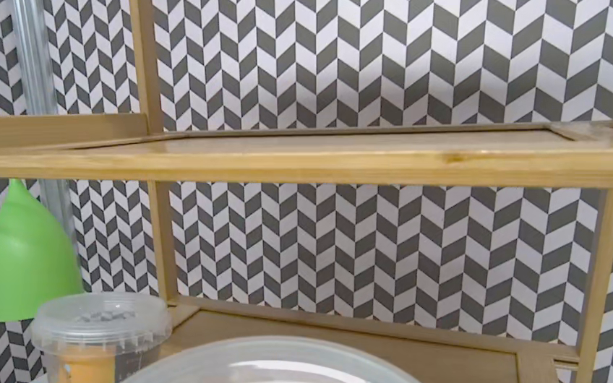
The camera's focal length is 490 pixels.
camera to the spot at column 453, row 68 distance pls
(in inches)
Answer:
21.4 inches
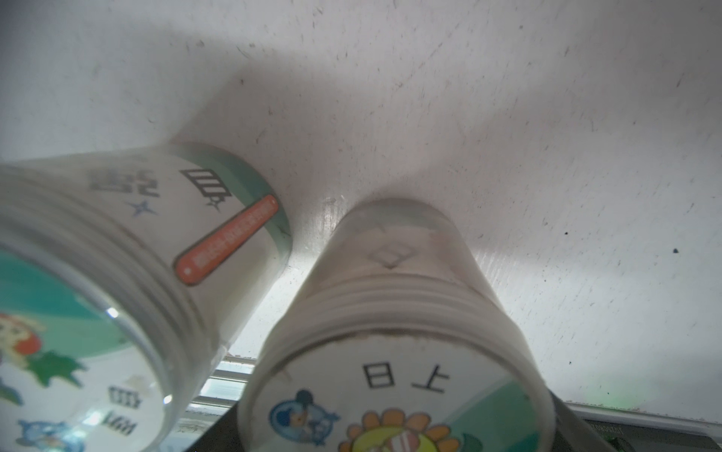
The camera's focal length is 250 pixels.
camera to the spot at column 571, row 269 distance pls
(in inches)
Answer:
5.7 inches
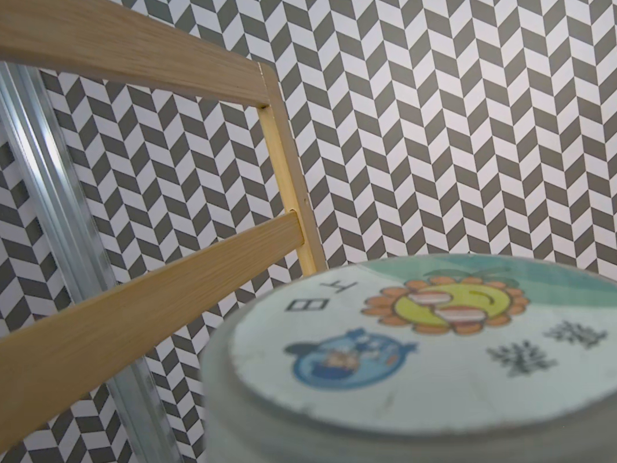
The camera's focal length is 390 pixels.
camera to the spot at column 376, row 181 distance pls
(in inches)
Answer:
18.7 inches
